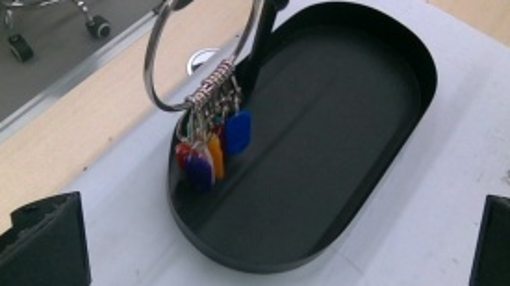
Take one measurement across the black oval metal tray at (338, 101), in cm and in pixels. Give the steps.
Real span ~ 13.9 cm
Opposite edges: (254, 91), (364, 198)
Apparent span = sqrt((364 - 254)**2 + (198 - 91)**2) = 153 px
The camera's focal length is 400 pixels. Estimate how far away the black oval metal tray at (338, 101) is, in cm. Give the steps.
Distance = focal length * real span / apparent span = 400 * 13.9 / 153 = 36.3 cm
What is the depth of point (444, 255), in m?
0.319
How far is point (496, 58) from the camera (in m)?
0.428
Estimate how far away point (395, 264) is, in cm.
31.2
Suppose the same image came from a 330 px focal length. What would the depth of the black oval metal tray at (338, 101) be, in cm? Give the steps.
Distance = focal length * real span / apparent span = 330 * 13.9 / 153 = 30.0 cm
